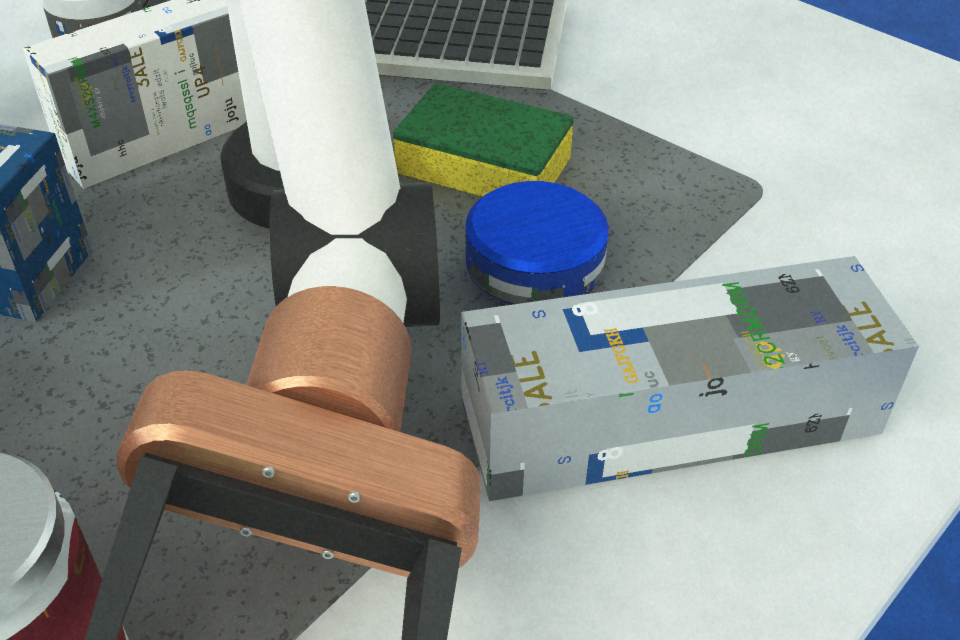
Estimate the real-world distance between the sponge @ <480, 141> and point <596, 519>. Approx. 0.276 m
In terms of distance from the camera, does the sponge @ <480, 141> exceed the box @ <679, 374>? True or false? True
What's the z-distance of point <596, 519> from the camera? Approx. 0.525 m
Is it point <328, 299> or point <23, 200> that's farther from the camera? Point <23, 200>
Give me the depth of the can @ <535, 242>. Approx. 0.618 m
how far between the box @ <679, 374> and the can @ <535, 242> Approx. 0.151 m
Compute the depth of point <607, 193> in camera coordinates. Approx. 0.709 m
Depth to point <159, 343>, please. Approx. 0.606 m
